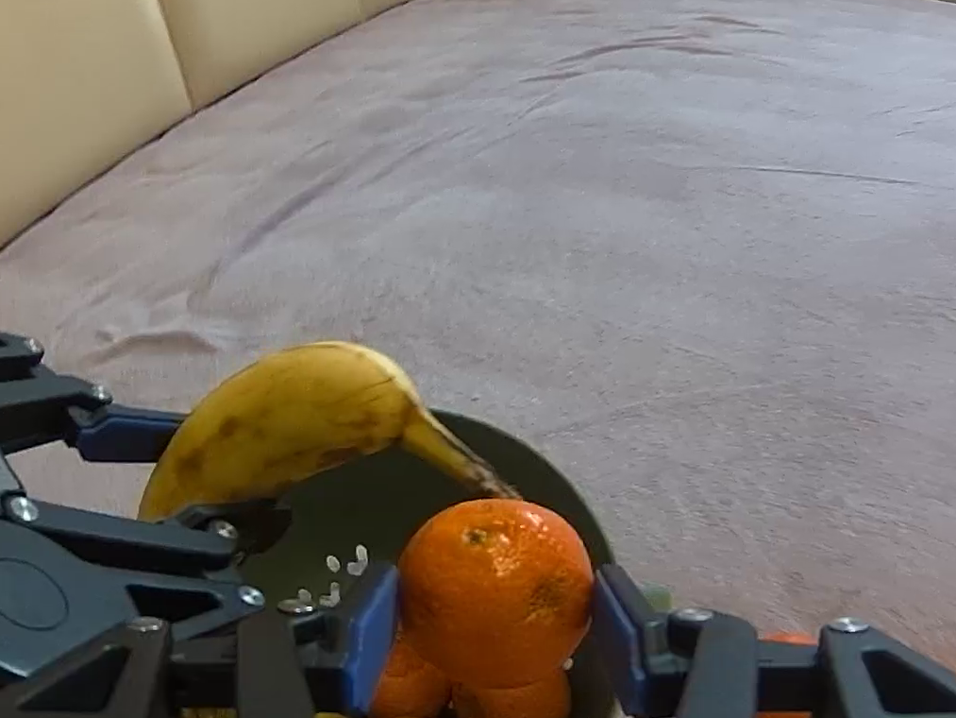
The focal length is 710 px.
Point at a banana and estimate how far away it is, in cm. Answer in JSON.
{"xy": [306, 409], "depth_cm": 20.0}
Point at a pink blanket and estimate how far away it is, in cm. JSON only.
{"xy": [877, 306], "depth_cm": 41.1}
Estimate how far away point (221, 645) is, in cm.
9.1
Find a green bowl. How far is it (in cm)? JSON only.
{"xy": [358, 511], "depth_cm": 31.8}
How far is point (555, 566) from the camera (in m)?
0.139
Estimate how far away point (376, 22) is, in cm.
127.4
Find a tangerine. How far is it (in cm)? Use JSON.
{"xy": [494, 596], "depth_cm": 13.4}
